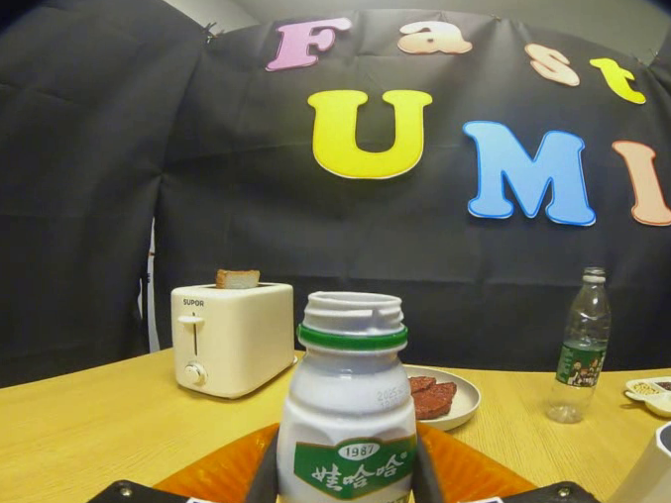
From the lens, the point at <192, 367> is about 36.0 centimeters away.
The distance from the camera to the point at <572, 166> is 65.4 centimeters.
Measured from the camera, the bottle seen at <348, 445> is 8.5 centimeters away.
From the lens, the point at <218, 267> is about 83.4 centimeters away.
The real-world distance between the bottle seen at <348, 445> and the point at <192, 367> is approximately 34.5 centimeters.
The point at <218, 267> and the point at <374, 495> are 82.1 centimeters apart.
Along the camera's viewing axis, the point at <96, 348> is 67.5 centimeters out.
